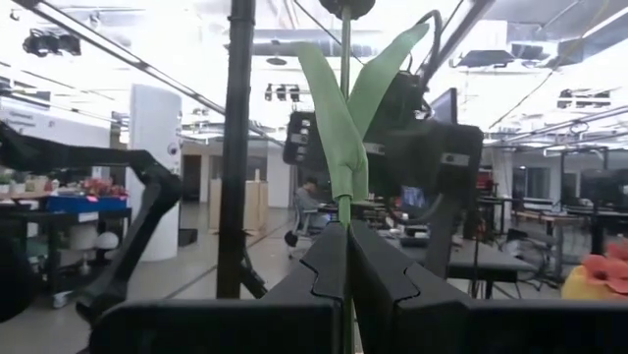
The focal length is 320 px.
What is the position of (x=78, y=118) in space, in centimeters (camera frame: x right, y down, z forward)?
(-358.4, -90.7, 478.4)

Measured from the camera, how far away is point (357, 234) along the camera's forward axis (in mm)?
93

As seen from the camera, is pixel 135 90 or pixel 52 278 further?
pixel 135 90

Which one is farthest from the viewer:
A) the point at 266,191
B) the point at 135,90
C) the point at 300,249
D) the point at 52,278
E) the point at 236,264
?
the point at 266,191

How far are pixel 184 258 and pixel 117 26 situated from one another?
9.918 ft

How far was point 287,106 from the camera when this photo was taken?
511.7 centimetres

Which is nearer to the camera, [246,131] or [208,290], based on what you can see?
[246,131]

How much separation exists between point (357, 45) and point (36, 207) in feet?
11.81

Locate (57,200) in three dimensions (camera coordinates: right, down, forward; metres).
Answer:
(-2.359, 0.200, 2.883)

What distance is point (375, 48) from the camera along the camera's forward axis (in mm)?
3462

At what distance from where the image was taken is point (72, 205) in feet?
9.52

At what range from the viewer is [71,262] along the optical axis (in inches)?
122.38

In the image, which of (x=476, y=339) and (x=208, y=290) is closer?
(x=476, y=339)

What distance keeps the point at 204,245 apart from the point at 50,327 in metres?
2.69

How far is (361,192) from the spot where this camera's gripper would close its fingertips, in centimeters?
2.1

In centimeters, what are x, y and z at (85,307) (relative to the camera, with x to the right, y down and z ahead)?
(-42.3, 23.8, 58.1)

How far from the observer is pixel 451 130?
0.925 ft

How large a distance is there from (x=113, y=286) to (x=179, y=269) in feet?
11.84

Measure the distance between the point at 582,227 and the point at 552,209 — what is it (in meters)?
0.43

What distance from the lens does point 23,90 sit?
452.1 centimetres

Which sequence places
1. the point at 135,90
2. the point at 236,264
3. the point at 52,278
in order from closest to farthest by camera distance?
1. the point at 236,264
2. the point at 52,278
3. the point at 135,90

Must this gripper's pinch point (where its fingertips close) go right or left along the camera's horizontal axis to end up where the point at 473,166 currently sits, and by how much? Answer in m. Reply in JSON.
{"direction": "right", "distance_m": 0.131}

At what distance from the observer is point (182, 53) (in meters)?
4.04

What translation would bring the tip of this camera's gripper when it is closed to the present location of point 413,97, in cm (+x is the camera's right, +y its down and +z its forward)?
(8.8, -9.8, 20.6)

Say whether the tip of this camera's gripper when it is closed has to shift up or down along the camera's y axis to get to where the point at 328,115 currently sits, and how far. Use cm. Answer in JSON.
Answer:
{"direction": "up", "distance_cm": 4.4}

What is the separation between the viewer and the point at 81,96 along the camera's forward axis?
4751 mm

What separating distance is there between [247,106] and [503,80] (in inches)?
183.99
